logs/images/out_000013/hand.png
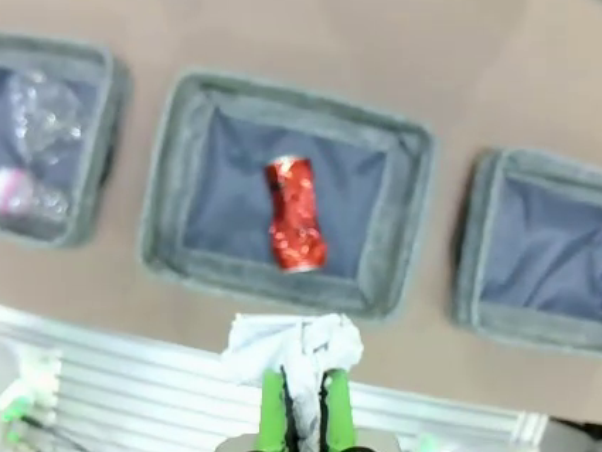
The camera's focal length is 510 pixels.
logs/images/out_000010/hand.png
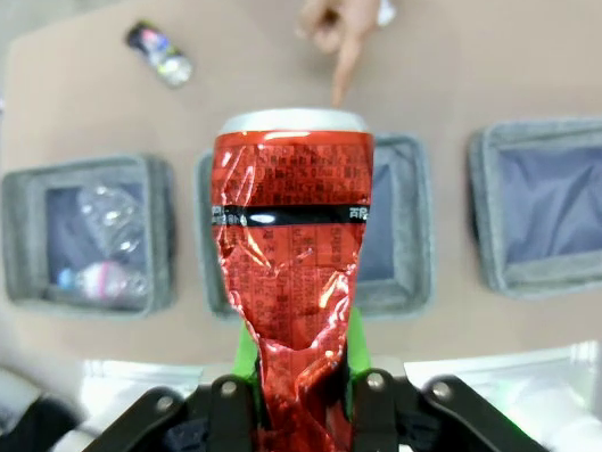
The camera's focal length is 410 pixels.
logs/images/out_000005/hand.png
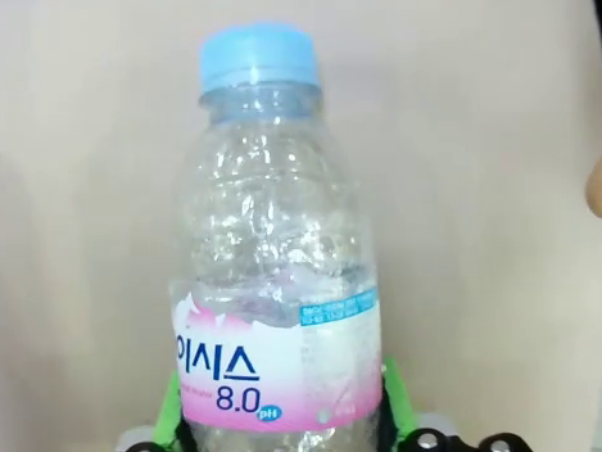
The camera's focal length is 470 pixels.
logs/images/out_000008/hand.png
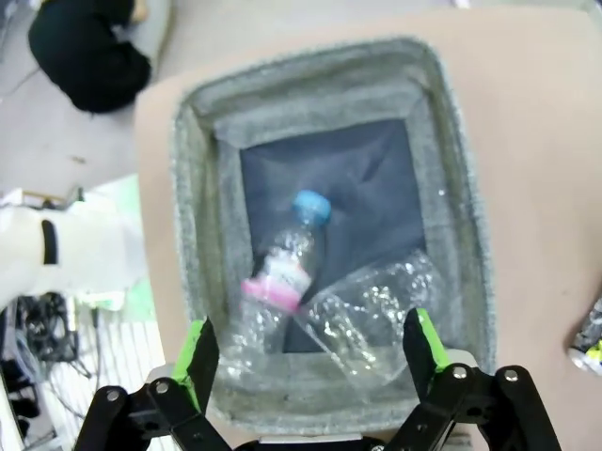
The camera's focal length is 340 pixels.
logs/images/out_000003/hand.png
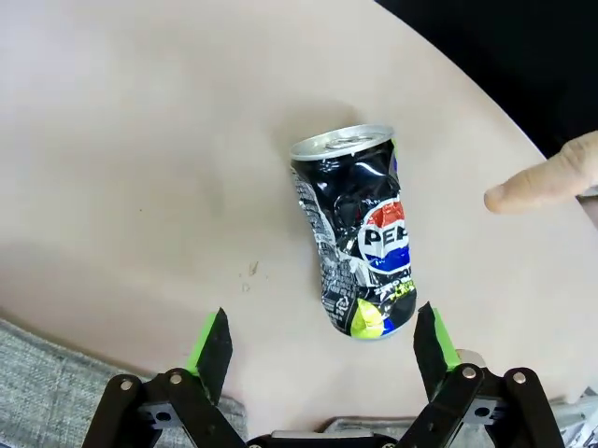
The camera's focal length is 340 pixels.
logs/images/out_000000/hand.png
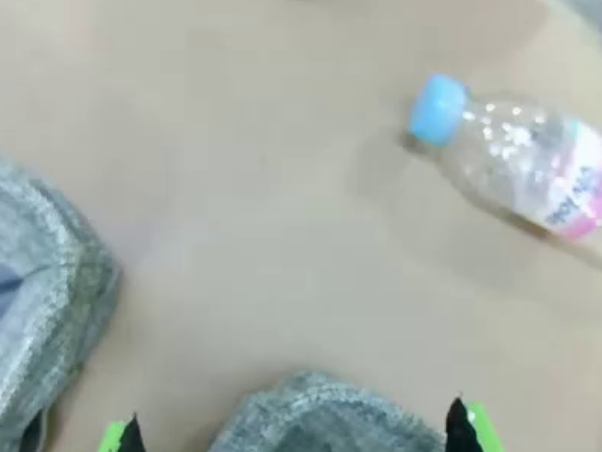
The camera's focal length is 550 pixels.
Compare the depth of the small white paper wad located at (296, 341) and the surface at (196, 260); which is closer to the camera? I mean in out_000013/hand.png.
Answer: small white paper wad located at (296, 341)
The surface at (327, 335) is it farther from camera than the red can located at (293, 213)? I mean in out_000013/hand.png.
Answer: No.
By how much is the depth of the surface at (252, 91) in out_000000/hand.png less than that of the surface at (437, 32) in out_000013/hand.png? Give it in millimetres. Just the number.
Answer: 334
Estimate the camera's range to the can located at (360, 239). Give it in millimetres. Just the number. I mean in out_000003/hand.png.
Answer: 158
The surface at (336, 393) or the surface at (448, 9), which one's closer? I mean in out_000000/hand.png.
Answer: surface at (336, 393)
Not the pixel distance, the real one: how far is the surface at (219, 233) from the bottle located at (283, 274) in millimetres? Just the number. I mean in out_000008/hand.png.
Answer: 89
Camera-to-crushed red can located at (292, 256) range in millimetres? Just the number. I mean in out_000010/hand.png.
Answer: 109
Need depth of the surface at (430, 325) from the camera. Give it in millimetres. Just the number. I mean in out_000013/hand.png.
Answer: 620
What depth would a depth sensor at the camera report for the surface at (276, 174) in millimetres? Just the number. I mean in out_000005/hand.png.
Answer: 103
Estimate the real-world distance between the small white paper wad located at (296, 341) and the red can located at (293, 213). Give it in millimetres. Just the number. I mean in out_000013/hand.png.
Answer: 414
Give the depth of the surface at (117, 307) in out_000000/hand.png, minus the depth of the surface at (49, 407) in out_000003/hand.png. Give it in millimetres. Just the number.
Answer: 103
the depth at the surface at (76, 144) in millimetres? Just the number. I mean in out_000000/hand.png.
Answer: 250
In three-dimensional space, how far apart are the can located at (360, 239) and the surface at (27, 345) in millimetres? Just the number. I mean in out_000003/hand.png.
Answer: 216
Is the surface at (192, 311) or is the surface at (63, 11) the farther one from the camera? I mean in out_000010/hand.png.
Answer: surface at (63, 11)
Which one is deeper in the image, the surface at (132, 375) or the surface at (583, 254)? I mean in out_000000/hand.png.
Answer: surface at (583, 254)
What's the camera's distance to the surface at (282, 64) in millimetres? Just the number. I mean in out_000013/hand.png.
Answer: 592
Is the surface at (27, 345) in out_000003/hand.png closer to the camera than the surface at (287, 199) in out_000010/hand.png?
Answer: No.
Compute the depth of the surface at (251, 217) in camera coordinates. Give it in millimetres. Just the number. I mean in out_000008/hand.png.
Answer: 326
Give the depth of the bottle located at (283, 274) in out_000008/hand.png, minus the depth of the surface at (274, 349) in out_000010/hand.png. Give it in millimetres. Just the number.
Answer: 162
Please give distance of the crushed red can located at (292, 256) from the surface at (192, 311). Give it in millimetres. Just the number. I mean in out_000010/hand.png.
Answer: 523
